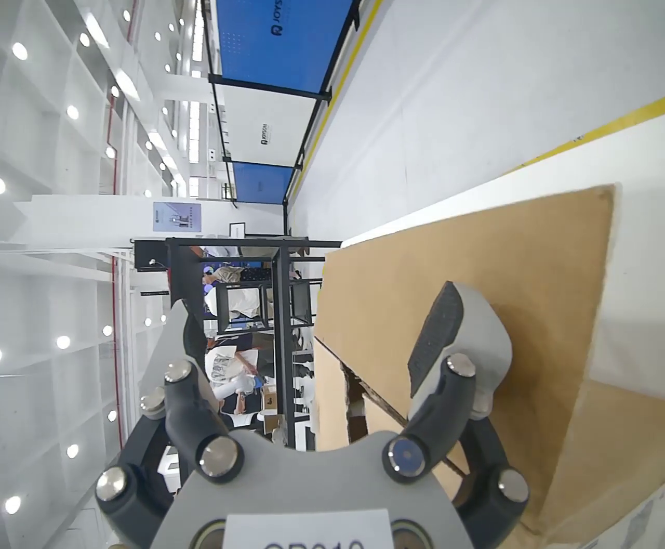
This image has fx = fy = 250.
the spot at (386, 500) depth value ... 2.0 in
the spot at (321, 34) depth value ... 71.0 in
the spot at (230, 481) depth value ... 2.1 in
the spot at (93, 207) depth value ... 107.9 in
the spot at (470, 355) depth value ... 3.0 in
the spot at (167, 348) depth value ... 3.5 in
